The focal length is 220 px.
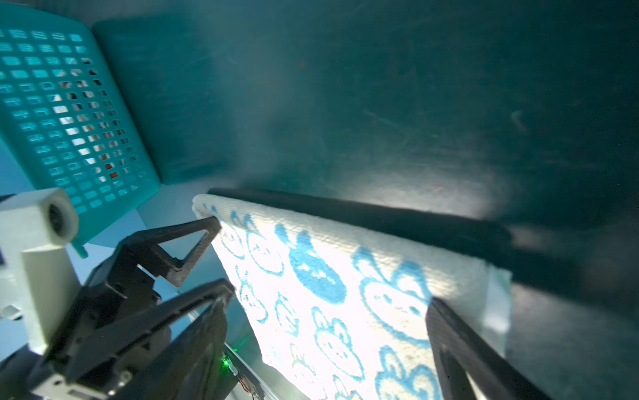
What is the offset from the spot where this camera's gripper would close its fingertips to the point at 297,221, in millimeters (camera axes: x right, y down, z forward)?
(-14, -31, 48)

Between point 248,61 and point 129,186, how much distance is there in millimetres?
258

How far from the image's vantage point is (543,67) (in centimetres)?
6.0

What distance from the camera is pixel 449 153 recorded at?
0.082m

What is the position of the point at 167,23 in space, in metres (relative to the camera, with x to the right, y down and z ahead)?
(-0.109, -0.109, 0.158)

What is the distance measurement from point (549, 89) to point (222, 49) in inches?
5.94

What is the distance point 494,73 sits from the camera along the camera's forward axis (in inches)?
2.60

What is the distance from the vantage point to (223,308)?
95mm

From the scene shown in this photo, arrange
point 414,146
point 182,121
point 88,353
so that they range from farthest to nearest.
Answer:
point 182,121 > point 88,353 > point 414,146

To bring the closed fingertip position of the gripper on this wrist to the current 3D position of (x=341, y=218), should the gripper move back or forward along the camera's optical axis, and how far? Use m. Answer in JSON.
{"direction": "forward", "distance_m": 0.034}

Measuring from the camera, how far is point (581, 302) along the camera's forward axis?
0.075 metres

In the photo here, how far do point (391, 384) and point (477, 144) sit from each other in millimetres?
152

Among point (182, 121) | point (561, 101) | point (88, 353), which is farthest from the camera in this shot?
point (182, 121)

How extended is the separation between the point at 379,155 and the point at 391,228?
0.115 ft

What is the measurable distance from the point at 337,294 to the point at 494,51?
0.436 ft

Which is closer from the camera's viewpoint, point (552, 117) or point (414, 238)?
point (552, 117)

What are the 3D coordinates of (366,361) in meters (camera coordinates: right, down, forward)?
(0.032, 0.112, 0.154)

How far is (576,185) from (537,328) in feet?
0.187

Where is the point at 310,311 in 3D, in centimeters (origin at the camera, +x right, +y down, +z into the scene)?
(-0.8, 9.1, 17.5)

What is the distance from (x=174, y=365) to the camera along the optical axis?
0.064 metres

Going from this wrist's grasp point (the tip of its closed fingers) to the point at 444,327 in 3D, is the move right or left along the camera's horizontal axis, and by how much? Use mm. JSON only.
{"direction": "right", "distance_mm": 46}

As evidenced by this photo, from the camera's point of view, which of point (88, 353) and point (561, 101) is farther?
point (88, 353)

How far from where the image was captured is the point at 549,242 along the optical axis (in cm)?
7.4

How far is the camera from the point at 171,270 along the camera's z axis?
0.217 meters

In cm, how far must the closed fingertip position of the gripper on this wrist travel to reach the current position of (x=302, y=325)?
11.6

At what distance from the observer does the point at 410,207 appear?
3.93 inches

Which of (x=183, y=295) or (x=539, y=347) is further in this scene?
(x=183, y=295)
